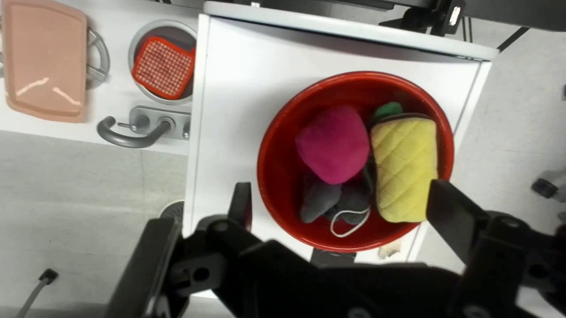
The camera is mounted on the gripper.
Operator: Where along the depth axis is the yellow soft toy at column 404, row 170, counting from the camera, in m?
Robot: 0.239 meters
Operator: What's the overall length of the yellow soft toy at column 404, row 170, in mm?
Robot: 79 millimeters
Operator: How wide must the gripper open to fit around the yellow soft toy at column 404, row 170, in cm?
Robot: 4.5 centimeters
